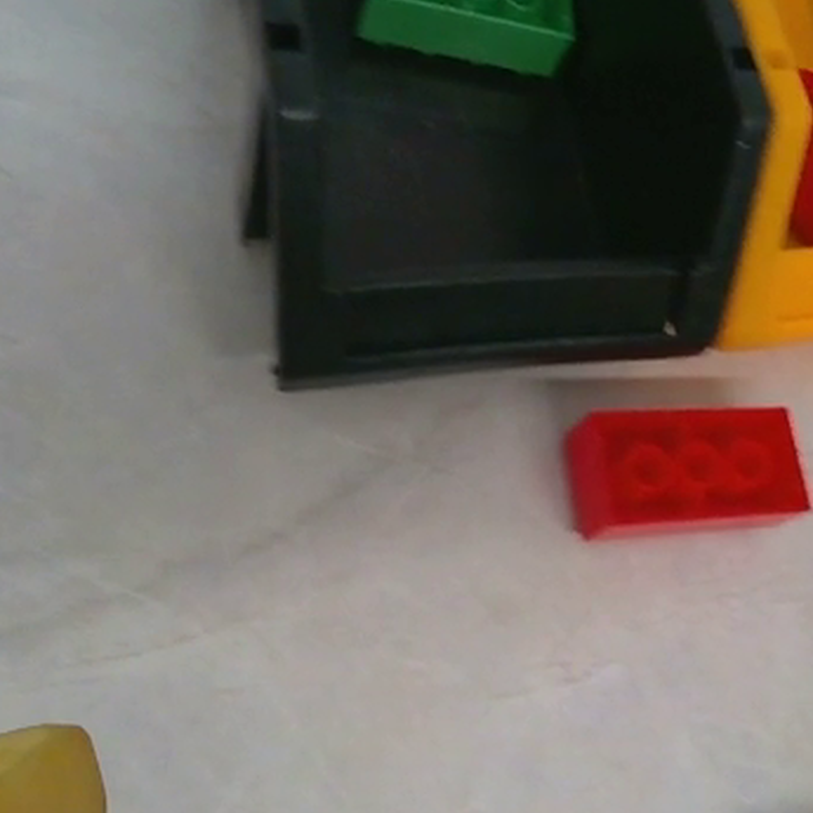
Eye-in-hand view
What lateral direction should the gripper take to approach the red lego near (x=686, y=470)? Right.
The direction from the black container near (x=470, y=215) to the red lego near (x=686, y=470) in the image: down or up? Down.
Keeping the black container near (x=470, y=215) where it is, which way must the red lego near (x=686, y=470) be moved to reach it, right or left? Left.
